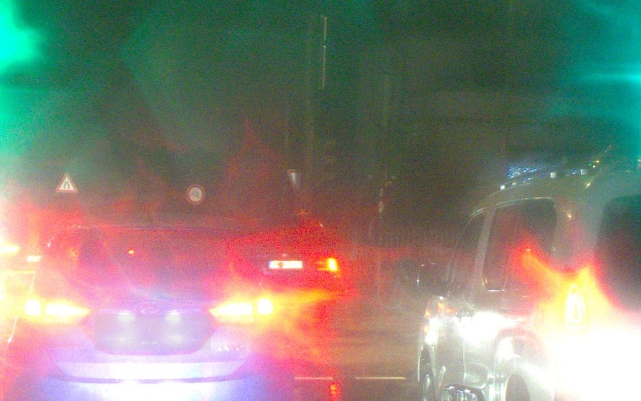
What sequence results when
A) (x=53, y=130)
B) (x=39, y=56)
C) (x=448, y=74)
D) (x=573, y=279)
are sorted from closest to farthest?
(x=573, y=279) → (x=39, y=56) → (x=448, y=74) → (x=53, y=130)

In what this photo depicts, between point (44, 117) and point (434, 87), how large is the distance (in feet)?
50.6

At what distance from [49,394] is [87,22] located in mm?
46694

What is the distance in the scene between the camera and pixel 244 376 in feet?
33.5

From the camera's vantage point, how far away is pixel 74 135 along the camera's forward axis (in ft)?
226

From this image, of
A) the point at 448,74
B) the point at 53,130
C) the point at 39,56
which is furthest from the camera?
the point at 53,130

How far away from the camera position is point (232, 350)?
33.6ft

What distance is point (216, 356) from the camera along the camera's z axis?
1022 centimetres

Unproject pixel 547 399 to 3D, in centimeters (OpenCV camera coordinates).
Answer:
(103, 90, 834)

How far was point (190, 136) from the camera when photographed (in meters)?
55.6

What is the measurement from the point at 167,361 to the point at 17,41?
50347 mm

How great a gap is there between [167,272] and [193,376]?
0.59 metres

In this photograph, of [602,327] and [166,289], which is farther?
[166,289]

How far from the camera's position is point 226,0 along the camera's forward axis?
59.9 metres

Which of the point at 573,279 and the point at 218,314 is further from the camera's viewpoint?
the point at 218,314

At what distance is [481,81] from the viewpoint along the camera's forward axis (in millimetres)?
62735

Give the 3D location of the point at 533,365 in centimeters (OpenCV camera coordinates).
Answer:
(96, 74, 834)

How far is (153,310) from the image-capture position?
10.2 metres

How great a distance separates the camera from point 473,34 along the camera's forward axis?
204ft

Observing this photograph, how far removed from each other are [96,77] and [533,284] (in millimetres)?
61153

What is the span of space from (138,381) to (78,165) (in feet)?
194

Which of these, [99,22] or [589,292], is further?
[99,22]

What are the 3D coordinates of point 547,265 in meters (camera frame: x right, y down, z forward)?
(1.04, 0.29, 8.41)
